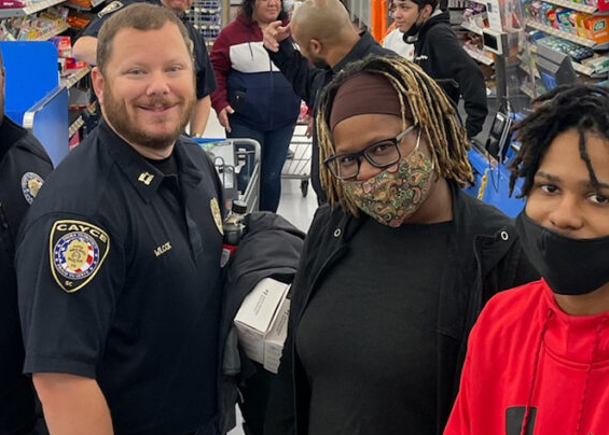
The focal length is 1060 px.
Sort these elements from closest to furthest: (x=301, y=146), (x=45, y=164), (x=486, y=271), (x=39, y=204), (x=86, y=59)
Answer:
(x=486, y=271) → (x=39, y=204) → (x=45, y=164) → (x=86, y=59) → (x=301, y=146)

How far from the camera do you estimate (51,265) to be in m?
1.74

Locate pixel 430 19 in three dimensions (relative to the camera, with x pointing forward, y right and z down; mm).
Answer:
(6236, 721, -1132)

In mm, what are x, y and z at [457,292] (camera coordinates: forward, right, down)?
(1539, 220, 108)

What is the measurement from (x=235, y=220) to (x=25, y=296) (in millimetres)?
515

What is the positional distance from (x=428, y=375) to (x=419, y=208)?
249mm

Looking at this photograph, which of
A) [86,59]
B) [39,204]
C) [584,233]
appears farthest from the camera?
[86,59]

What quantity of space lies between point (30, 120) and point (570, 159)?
13.5 ft

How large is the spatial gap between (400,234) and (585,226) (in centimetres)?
48

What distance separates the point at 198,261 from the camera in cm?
194

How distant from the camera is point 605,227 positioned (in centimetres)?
116

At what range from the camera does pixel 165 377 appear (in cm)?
191

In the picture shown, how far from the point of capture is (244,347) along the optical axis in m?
1.92

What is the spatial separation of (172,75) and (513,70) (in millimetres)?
5343

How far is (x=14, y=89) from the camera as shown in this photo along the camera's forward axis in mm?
6317

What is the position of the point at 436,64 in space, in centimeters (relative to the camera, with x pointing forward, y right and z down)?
(607, 73, -86)

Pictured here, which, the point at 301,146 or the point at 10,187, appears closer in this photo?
the point at 10,187

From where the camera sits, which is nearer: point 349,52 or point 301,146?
point 349,52

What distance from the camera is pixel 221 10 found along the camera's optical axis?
53.5 feet

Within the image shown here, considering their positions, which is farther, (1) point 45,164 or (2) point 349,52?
(2) point 349,52

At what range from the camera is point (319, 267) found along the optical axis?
5.44ft

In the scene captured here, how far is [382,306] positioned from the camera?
62.0 inches

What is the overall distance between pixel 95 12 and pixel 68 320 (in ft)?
27.0
